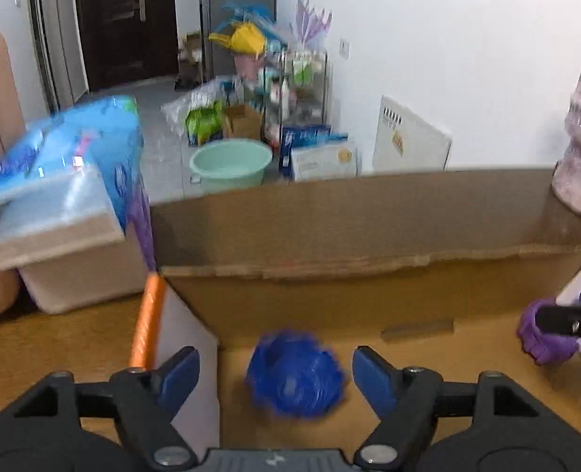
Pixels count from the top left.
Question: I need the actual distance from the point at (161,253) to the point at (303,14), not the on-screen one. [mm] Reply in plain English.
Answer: The direct distance between the point at (161,253) and the point at (303,14) works out to 2066 mm.

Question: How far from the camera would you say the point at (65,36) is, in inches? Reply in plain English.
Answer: The point at (65,36) sits 110.8 in from the camera.

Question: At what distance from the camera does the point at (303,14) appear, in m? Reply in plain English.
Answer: The point at (303,14) lies at roughly 1.833 m from the camera.

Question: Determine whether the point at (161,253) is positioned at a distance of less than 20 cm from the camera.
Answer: no

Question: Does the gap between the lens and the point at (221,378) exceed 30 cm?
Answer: no

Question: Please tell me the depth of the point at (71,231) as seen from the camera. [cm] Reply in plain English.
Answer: The camera is separated from the point at (71,231) by 18.0 cm.

